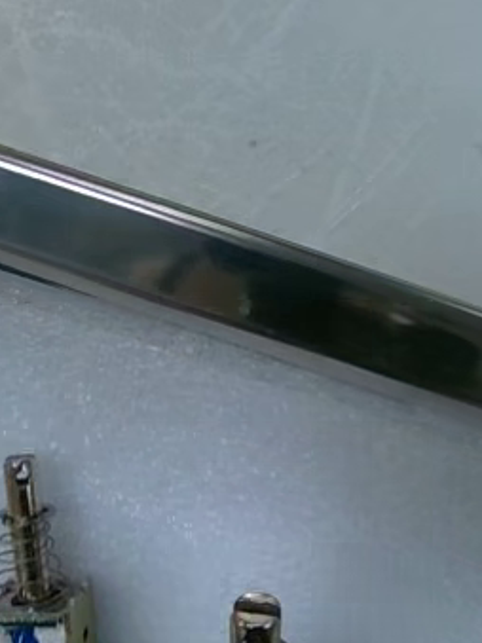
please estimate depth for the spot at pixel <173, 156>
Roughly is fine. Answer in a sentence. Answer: The camera sees the spot at pixel <173, 156> at a depth of 12cm.
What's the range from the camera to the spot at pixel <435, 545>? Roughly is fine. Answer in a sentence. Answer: In this image, the depth of the spot at pixel <435, 545> is roughly 13cm.
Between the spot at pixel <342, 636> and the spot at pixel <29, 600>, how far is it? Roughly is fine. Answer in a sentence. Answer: Measured point to point, the spot at pixel <29, 600> and the spot at pixel <342, 636> are 6cm apart.
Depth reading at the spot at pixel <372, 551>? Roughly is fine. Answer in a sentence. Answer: The scene depth at the spot at pixel <372, 551> is 13cm.
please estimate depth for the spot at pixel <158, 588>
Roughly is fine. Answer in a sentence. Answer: Along the camera's viewing axis, the spot at pixel <158, 588> is 13cm out.
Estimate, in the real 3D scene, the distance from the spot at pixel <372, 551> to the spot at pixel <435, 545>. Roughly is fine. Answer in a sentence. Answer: The spot at pixel <372, 551> and the spot at pixel <435, 545> are 1cm apart.
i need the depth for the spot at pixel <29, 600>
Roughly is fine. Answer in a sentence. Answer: In camera coordinates, the spot at pixel <29, 600> has a depth of 12cm.
